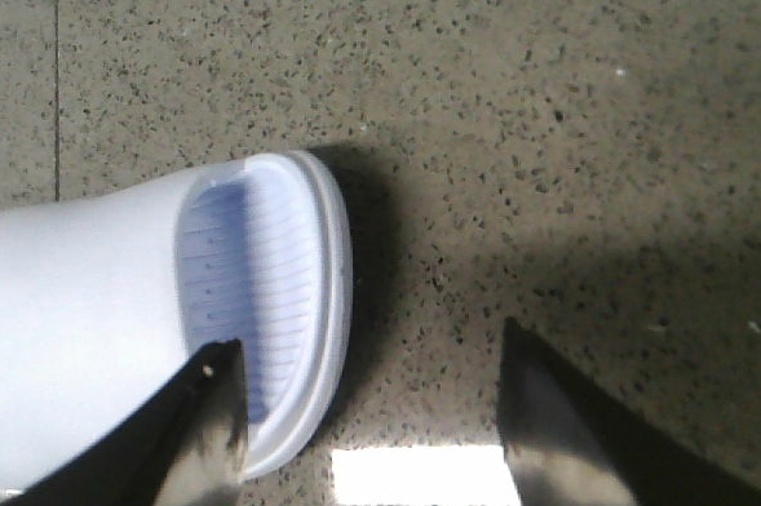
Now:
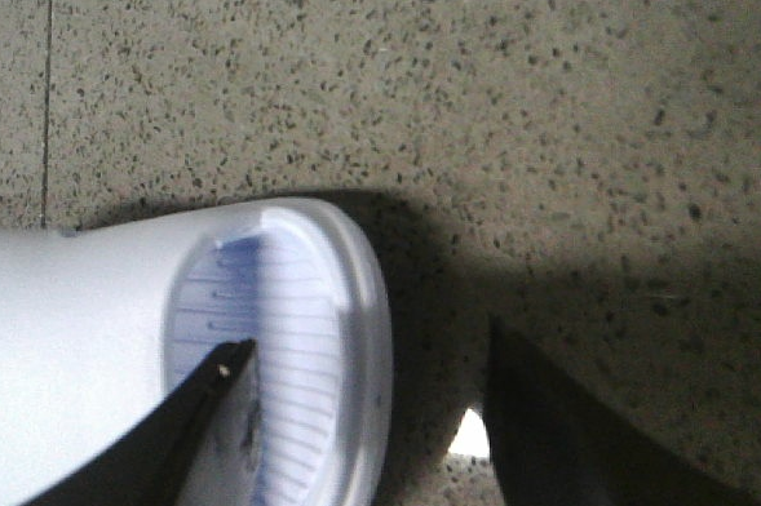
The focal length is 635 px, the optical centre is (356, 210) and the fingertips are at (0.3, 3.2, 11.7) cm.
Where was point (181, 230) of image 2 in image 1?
[179, 178]
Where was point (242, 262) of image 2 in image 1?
[230, 210]
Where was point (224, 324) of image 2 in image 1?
[219, 263]
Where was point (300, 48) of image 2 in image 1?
[267, 48]
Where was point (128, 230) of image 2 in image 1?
[134, 190]
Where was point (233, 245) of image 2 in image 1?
[223, 191]
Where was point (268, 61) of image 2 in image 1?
[242, 62]
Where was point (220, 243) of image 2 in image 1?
[214, 182]
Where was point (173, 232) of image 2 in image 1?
[173, 181]
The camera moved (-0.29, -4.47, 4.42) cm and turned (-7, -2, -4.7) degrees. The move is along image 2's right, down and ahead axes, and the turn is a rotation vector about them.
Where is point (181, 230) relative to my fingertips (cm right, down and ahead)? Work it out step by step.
Match in image 1: (179, 178)
Lens distortion: small
Corrected for the turn = (179, 178) rotated by (7, 2, 4.7) degrees = (207, 86)
Disparity in y = 86 − 230 = -144 px
Pixels from centre = 86 − 210 = -124 px
Depth = (focal length × move down − pixels from centre × move ahead) ÷ disparity = (635 × (-4.47) − (-124) × 4.42) ÷ (-144) = (-2838.45 − (-548.08)) ÷ (-144) = -2290.37 ÷ (-144) = 15.9 cm
Right of the camera = (x − centre x) × depth ÷ focal length = (181 − 356) × 15.9 ÷ 635 = -4.4 cm
Down from the camera = (y − centre y) × depth ÷ focal length = (230 − 210) × 15.9 ÷ 635 = 0.5 cm
Offset = (right, down, depth) − fingertips = (-4.4, 0.5, 15.9) − (0.3, 3.2, 11.7) = (-4.7, -2.7, 4.2) cm
Would closing now pinch that exact spot? no
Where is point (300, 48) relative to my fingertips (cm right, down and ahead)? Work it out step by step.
Match in image 1: (267, 48)
Lens distortion: small
Corrected for the turn = (267, 48) rotated by (7, 2, 4.7) degrees = (304, -43)
Disparity in y = -43 − 48 = -91 px
Pixels from centre = -43 − 210 = -253 px
Depth = (focal length × move down − pixels from centre × move ahead) ÷ disparity = (635 × (-4.47) − (-253) × 4.42) ÷ (-91) = (-2838.45 − (-1118.26)) ÷ (-91) = -1720.19 ÷ (-91) = 18.9 cm
Right of the camera = (x − centre x) × depth ÷ focal length = (300 − 356) × 18.9 ÷ 635 = -1.7 cm
Down from the camera = (y − centre y) × depth ÷ focal length = (48 − 210) × 18.9 ÷ 635 = -4.8 cm
Offset = (right, down, depth) − fingertips = (-1.7, -4.8, 18.9) − (0.3, 3.2, 11.7) = (-2.0, -8.0, 7.2) cm
Would closing now pinch that exact spot? no
